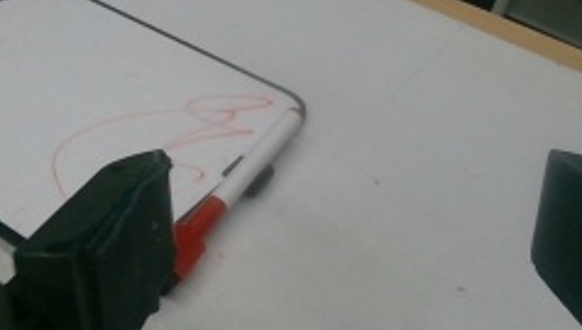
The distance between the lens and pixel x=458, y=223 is 25.4 cm.
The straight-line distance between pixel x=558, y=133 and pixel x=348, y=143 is 14.4 cm.
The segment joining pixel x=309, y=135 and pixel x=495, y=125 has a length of 12.3 cm.
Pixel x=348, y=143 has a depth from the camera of 28.8 cm.
